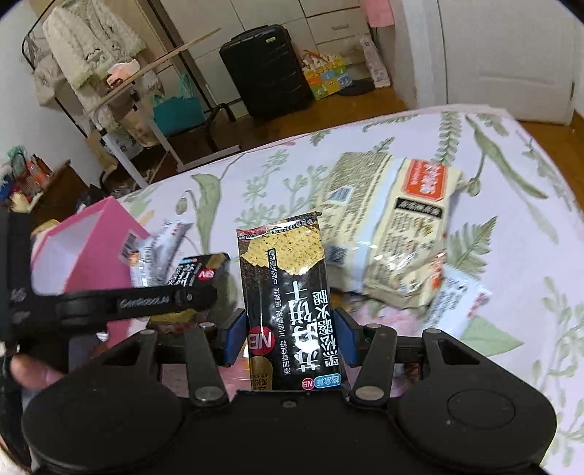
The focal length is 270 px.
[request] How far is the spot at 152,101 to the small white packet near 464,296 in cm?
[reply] 169.6
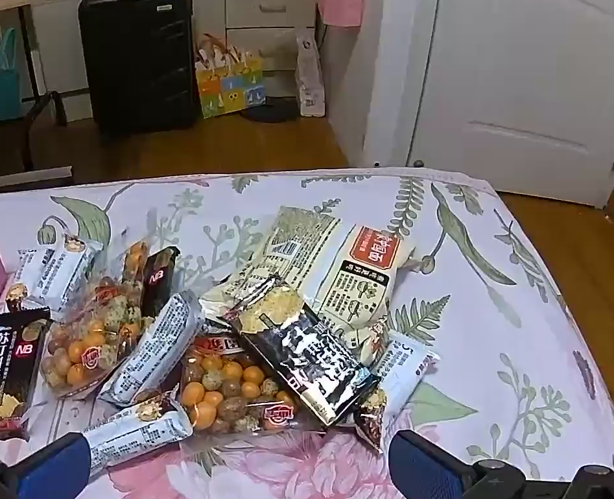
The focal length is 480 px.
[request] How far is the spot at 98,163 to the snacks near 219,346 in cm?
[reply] 130.8
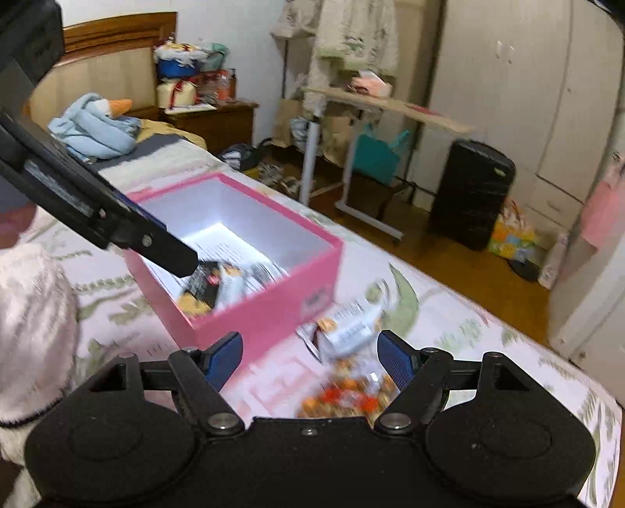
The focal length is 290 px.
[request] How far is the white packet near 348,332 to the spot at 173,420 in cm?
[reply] 29.9
